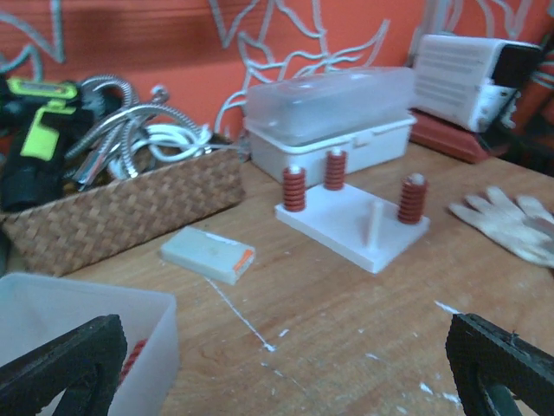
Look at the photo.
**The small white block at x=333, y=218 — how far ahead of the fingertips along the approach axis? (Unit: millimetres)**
Along the gripper's pointing direction, the small white block at x=333, y=218 lies ahead of the fingertips by 308 millimetres.

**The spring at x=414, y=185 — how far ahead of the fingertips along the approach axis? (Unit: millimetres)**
Along the gripper's pointing direction, the spring at x=414, y=185 lies ahead of the fingertips by 290 millimetres.

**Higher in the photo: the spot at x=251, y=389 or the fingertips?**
In the photo, the fingertips appear higher than the spot at x=251, y=389.

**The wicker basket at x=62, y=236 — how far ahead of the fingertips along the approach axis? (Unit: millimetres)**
Along the gripper's pointing direction, the wicker basket at x=62, y=236 lies ahead of the fingertips by 222 millimetres.

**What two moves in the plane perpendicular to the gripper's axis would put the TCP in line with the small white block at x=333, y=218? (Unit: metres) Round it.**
The in-plane displacement from the gripper axis to the small white block at x=333, y=218 amounts to 0.06 metres right and 0.12 metres down.

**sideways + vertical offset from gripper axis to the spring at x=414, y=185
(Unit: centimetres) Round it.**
The sideways and vertical offset from the gripper's axis to the spring at x=414, y=185 is 15 centimetres right and 7 centimetres down.

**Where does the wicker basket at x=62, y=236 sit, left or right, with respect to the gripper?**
With the gripper as reference, the wicker basket at x=62, y=236 sits to the left.

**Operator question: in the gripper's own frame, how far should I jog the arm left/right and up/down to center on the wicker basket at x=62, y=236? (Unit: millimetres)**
The sideways and vertical offset from the gripper's axis to the wicker basket at x=62, y=236 is 227 millimetres left and 97 millimetres down.

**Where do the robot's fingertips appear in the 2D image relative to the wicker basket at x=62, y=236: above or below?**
The robot's fingertips appear below the wicker basket at x=62, y=236 in the 2D image.

